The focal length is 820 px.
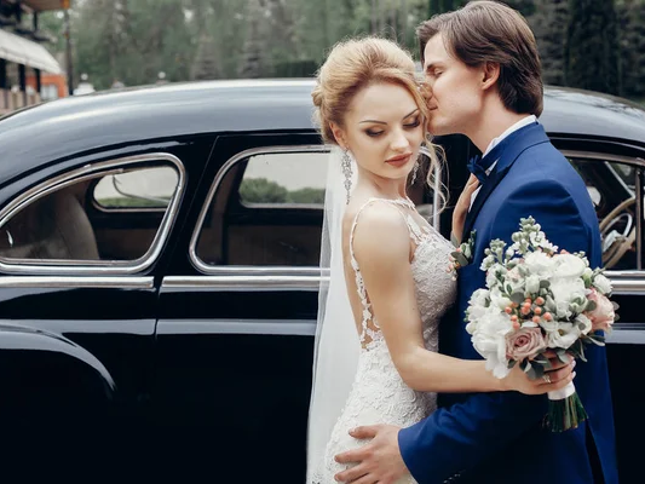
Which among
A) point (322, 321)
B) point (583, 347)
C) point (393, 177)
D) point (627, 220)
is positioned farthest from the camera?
point (627, 220)

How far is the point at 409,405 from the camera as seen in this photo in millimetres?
2201

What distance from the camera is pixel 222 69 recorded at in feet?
209

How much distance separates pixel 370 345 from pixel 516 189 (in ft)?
1.92

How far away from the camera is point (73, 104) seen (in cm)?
326

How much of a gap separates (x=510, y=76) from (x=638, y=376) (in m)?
1.33

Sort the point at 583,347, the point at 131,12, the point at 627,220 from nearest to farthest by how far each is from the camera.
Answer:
the point at 583,347 → the point at 627,220 → the point at 131,12

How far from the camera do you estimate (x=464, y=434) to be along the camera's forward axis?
2.01 meters

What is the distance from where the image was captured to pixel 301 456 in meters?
2.86

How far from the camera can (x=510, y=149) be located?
2084mm

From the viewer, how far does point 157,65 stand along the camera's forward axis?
69388mm

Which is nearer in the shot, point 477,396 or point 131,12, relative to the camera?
point 477,396

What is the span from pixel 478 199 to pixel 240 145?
1.10 m

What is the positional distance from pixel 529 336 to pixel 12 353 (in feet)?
6.03

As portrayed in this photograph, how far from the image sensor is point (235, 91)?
10.4 feet

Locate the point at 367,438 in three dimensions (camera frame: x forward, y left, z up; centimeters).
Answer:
(219, -12, -53)

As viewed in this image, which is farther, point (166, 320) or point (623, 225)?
point (623, 225)

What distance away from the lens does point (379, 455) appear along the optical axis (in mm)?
2134

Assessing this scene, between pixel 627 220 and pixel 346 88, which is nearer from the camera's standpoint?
pixel 346 88

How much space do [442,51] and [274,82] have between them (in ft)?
4.19

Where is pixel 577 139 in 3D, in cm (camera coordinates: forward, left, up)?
(291, -91, 36)

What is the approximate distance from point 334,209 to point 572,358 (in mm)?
889

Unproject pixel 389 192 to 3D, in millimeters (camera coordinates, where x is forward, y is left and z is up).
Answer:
(2205, -180, 132)
